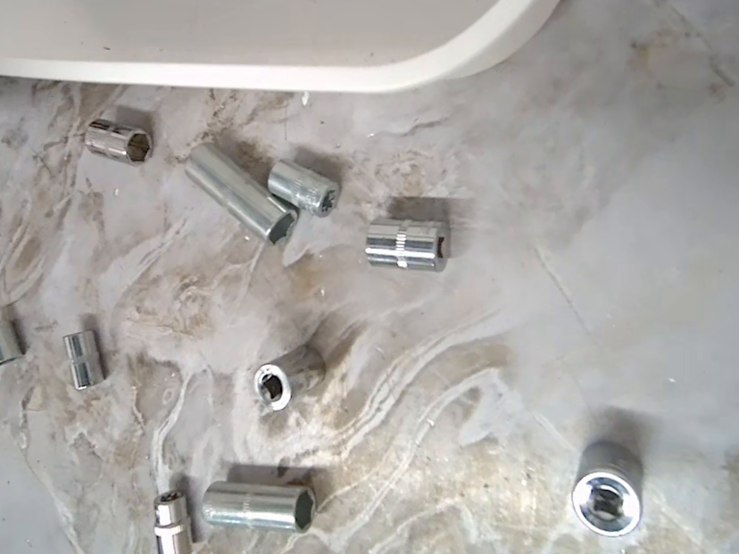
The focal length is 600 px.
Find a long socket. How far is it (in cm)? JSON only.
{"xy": [219, 177], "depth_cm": 23.5}
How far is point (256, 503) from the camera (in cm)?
24.5
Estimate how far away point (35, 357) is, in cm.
31.9
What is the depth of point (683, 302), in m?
0.182
